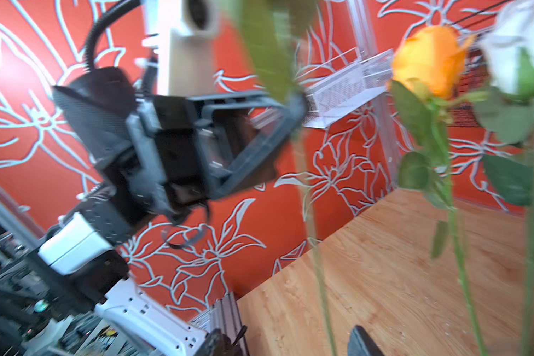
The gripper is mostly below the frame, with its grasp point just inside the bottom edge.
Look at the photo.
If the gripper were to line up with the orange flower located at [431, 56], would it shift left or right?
right
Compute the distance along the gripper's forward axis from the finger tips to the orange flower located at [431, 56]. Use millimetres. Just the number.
176
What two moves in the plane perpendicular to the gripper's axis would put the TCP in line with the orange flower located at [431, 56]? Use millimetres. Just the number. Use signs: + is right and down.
(129, -101)
